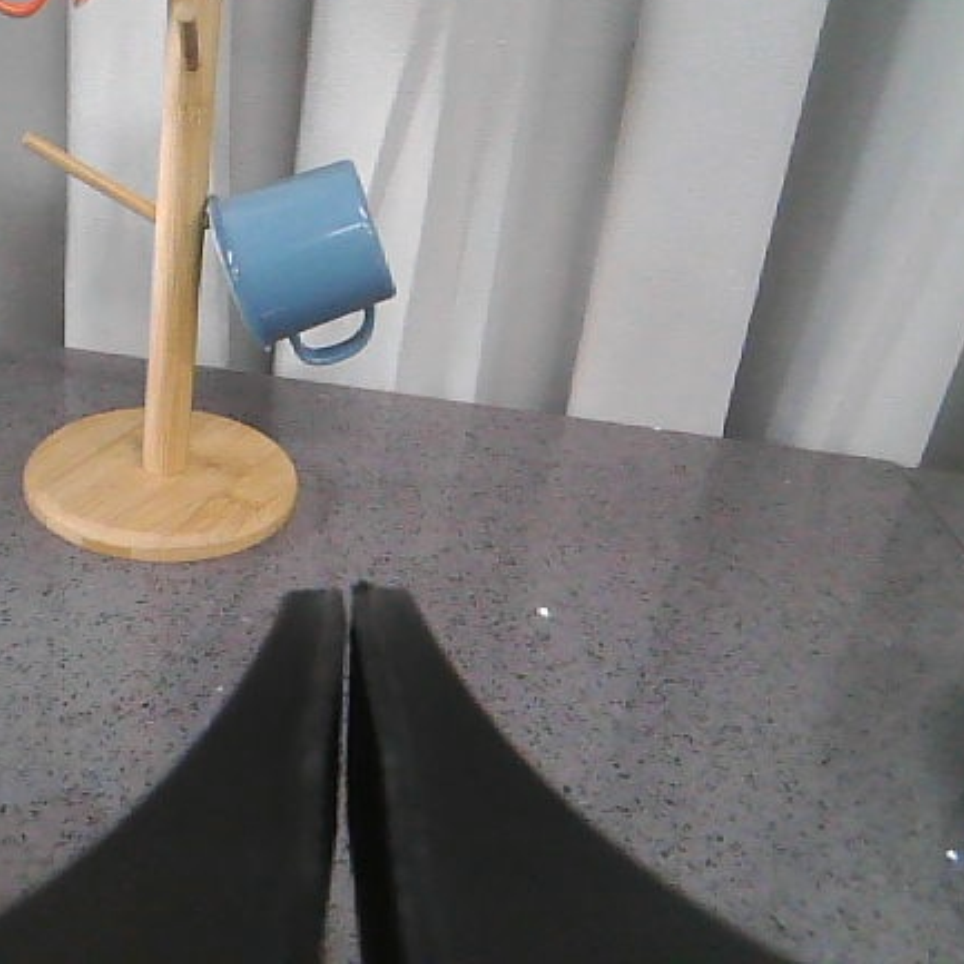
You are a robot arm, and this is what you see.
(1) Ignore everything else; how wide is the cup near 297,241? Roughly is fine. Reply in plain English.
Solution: Around 7 centimeters across.
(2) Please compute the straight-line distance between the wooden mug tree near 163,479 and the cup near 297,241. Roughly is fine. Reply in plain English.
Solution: Straight line: 14 centimeters.
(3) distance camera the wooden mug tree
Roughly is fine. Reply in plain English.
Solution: 53 centimeters or so.
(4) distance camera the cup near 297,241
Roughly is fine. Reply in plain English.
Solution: It's roughly 46 centimeters from the lens.
